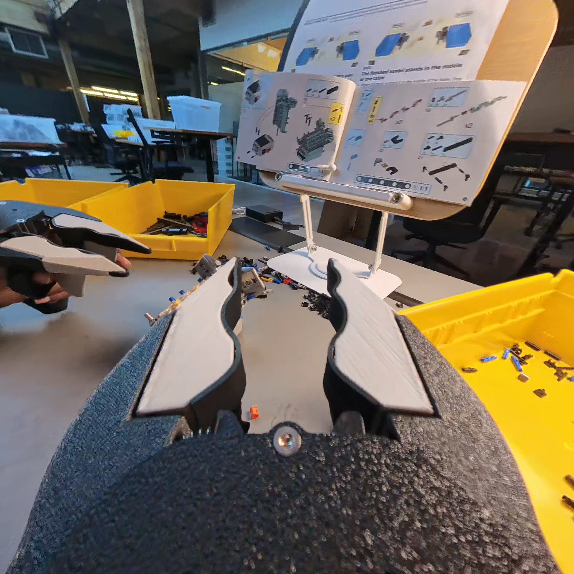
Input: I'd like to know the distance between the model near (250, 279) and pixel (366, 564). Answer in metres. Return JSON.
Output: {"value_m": 0.256}
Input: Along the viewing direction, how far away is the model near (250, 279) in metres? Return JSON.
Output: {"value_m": 0.282}
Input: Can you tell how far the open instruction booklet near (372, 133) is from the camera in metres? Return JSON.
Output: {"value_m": 0.318}
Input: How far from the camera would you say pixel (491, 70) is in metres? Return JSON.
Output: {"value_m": 0.257}
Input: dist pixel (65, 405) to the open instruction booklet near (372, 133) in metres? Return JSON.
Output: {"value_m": 0.450}
